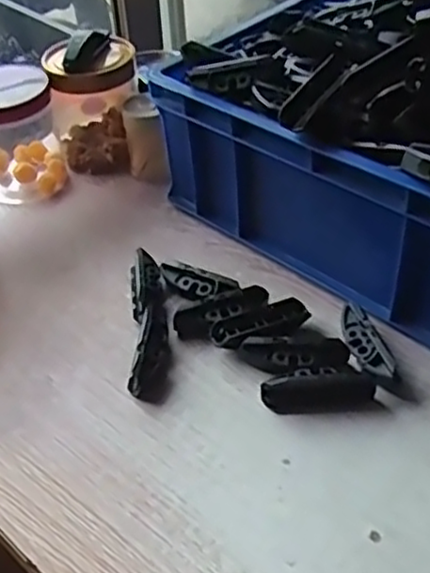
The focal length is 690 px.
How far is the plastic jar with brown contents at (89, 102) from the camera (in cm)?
66.7
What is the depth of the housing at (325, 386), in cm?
45.1
